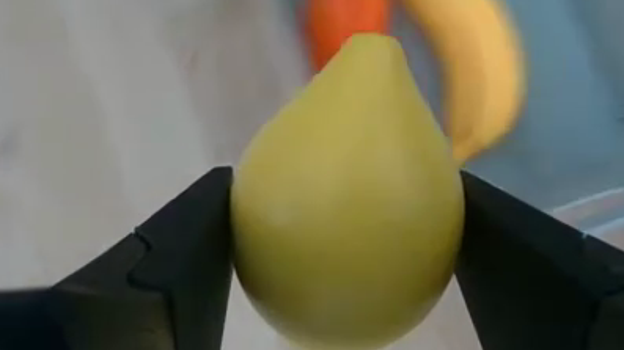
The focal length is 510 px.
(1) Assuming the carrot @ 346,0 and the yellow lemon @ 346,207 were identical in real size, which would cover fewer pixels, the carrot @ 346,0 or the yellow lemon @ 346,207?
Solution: the carrot
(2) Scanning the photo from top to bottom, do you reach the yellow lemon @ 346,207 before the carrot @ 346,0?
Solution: no
